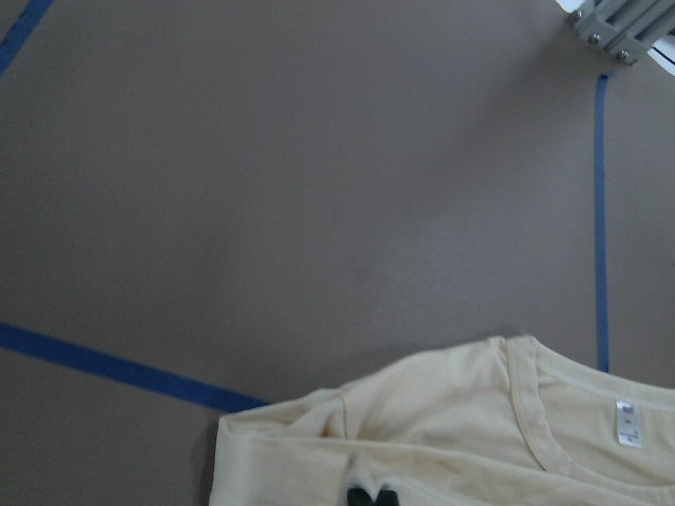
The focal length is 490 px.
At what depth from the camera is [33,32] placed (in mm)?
267

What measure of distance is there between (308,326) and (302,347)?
1.2cm

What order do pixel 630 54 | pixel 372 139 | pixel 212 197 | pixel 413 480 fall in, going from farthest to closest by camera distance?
1. pixel 630 54
2. pixel 372 139
3. pixel 212 197
4. pixel 413 480

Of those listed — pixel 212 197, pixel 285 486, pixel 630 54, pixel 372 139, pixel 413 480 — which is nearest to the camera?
pixel 285 486

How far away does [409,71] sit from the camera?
1.164ft

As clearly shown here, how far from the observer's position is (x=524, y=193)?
352mm

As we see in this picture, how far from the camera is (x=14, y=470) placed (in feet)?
0.653

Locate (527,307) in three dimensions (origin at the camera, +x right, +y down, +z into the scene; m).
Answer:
(0.123, 0.033, 0.318)

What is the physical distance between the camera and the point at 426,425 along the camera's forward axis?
258 mm

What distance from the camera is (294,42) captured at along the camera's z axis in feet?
1.074

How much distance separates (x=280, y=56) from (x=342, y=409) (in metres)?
0.223

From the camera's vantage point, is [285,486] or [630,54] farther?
[630,54]

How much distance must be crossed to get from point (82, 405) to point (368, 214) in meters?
0.181

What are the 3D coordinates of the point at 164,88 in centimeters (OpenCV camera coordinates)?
(-10.0, -9.7, 28.2)

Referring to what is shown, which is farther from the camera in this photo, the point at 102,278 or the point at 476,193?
the point at 476,193

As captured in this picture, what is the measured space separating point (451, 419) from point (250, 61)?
0.804 ft

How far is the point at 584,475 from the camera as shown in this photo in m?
0.280

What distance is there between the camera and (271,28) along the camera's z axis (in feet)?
1.064

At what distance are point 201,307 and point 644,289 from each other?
1.037 ft

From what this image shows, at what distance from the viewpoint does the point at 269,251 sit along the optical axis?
0.271 meters

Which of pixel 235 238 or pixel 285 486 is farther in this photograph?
pixel 235 238

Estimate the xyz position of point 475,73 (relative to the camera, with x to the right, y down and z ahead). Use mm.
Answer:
(106, -141, 378)

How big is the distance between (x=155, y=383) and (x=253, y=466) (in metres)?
0.059
